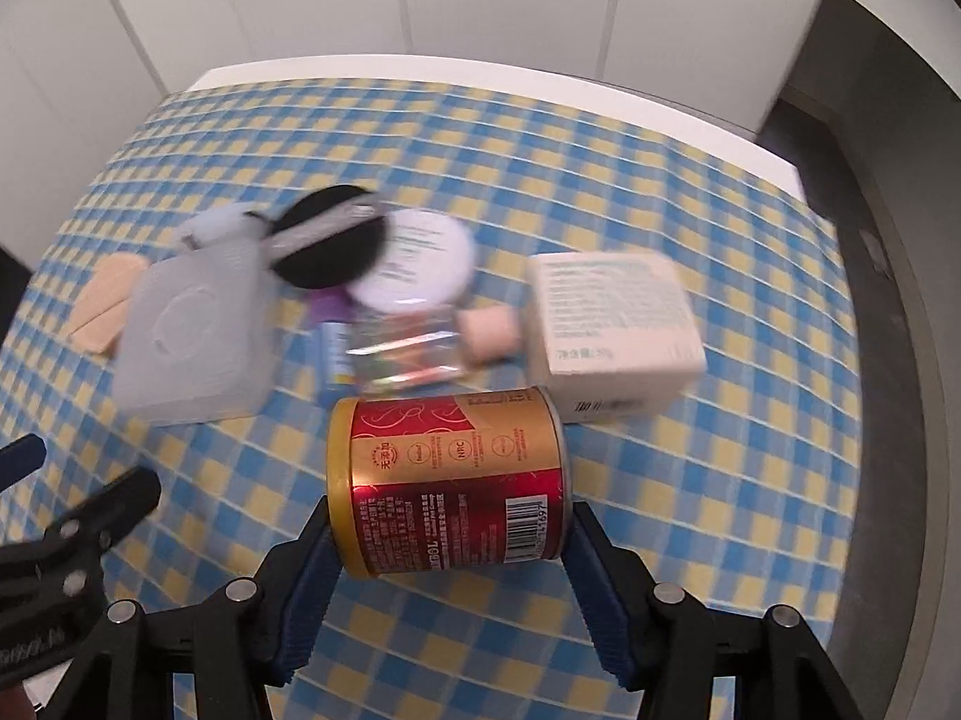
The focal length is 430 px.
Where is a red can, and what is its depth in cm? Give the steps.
Position in the image: (454, 480)
Opposite edges: (327, 489), (569, 474)
Size in the image = √((569 - 327)² + (489 - 474)²) = 242 px
Real size ≈ 6.0 cm
Depth = focal length × real size / size in the image = 430 × 6.0 / 242 = 10.7 cm
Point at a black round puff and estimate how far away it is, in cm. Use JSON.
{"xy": [342, 257], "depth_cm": 16.2}
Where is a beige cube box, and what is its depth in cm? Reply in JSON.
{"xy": [613, 335], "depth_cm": 11.9}
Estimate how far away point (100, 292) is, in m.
0.182
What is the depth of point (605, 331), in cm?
11.9
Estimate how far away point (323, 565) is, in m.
0.090
